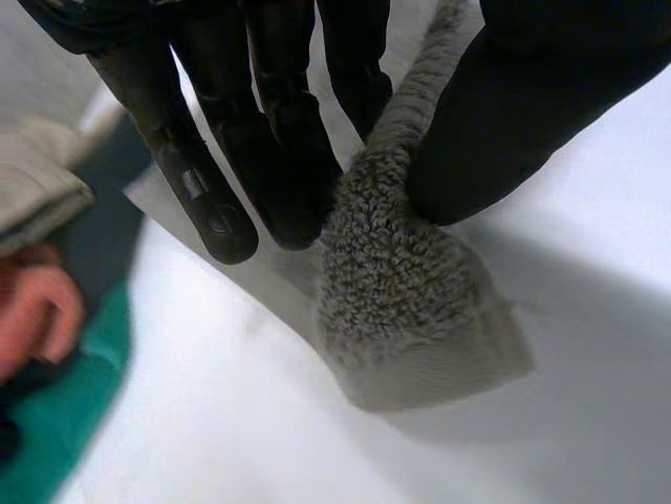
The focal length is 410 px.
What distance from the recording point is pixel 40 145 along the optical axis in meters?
0.417

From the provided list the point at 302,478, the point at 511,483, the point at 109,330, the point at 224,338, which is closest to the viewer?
the point at 511,483

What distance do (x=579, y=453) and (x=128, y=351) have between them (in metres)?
0.292

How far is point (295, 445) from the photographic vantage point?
23.0 centimetres

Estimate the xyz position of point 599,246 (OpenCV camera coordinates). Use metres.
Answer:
(0.125, -0.004, 0.195)

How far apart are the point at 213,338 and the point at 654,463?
0.792 feet

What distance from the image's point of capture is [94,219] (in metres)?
0.350

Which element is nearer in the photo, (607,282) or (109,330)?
(607,282)

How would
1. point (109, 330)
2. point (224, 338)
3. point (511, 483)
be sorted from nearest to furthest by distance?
point (511, 483)
point (224, 338)
point (109, 330)

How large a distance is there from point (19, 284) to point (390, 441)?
31.6cm

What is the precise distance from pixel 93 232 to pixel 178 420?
183 millimetres

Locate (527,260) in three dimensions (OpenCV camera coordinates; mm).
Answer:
(96, 3, 206)

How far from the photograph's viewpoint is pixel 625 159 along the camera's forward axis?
20.2cm

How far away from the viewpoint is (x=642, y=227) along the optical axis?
0.625 ft

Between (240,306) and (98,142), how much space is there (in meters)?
0.270

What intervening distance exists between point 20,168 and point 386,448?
0.356 meters

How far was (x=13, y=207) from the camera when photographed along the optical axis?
30.9cm

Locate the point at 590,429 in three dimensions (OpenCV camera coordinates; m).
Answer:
(0.110, 0.075, 0.176)

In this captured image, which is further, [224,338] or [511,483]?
[224,338]

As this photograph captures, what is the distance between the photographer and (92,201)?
35.1 cm

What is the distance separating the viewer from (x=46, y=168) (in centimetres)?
34.2

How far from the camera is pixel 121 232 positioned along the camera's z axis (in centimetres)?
35.5

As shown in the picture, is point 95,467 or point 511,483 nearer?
point 511,483
